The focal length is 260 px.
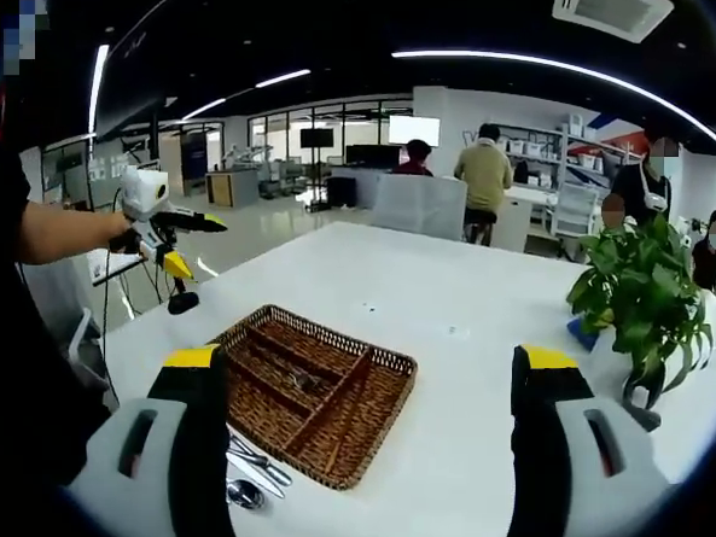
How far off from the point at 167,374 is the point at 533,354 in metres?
0.147

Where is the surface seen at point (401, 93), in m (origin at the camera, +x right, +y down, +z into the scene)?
(0.955, -3.848, 4.622)

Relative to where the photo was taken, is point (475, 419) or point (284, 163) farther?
point (284, 163)

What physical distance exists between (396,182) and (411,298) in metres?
0.738

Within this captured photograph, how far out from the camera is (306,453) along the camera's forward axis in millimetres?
293

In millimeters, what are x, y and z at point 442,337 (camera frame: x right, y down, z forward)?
(188, 158, 540)

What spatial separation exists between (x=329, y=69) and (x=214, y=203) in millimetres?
3724

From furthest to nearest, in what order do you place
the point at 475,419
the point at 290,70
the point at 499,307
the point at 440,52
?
1. the point at 290,70
2. the point at 440,52
3. the point at 499,307
4. the point at 475,419

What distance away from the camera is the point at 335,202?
4719 mm

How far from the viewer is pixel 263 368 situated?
0.441 m

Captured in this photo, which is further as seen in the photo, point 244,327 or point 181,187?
point 181,187

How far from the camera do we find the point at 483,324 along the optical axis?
571mm

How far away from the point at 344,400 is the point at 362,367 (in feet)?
0.233

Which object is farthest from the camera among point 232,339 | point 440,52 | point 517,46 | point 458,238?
point 440,52

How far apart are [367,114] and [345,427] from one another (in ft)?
19.844

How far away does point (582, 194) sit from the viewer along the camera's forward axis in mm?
1738

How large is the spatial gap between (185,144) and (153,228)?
6701mm

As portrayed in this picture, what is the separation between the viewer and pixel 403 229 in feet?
4.013

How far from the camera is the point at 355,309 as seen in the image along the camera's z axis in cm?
63.5

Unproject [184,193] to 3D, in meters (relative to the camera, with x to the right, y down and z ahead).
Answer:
(-4.433, -1.756, 5.167)

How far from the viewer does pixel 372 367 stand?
17.91 inches

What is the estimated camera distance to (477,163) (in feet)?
6.629
